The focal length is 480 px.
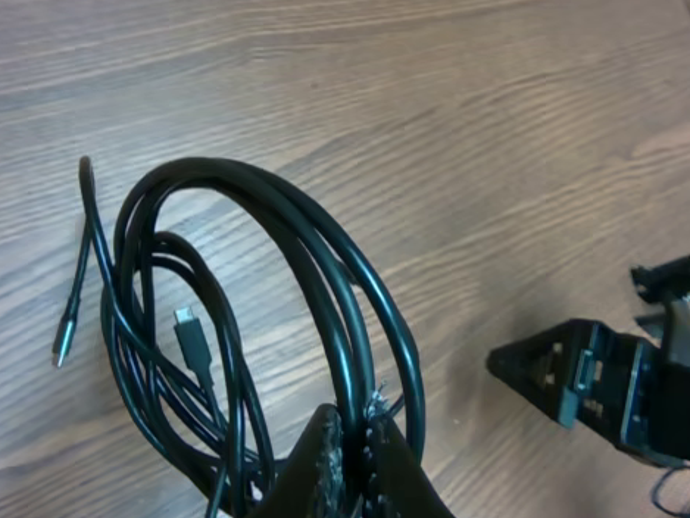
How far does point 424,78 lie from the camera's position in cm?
45.5

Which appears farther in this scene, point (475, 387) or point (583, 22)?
point (583, 22)

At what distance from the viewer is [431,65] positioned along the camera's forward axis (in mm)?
462

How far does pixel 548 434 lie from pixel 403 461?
1.411ft

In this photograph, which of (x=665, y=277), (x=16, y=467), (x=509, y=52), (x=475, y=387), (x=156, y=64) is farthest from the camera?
(x=509, y=52)

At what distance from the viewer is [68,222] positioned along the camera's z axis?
31.8cm

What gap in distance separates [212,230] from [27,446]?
0.175 m

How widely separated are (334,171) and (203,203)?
11.1 centimetres

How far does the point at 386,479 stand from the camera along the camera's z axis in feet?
0.210

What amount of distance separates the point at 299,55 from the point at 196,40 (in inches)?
3.29

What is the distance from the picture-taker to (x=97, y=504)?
0.296 metres

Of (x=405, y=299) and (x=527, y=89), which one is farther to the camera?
(x=527, y=89)

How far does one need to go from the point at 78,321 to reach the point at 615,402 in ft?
1.099

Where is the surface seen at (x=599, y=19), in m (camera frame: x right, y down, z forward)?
(0.316, -0.297, 0.580)

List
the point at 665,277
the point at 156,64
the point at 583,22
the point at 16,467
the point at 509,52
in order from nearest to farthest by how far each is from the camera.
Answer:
the point at 16,467 → the point at 665,277 → the point at 156,64 → the point at 509,52 → the point at 583,22

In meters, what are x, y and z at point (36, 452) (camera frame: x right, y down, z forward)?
(-0.185, 0.116, 0.289)

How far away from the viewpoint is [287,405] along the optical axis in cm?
35.1

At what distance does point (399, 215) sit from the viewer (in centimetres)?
41.7

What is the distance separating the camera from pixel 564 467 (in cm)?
43.6

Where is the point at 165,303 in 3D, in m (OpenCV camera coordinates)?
(-0.122, 0.031, 0.329)

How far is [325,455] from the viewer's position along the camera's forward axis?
7.1cm

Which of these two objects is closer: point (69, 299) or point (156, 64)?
point (69, 299)

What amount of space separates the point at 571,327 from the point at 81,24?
1.297 feet
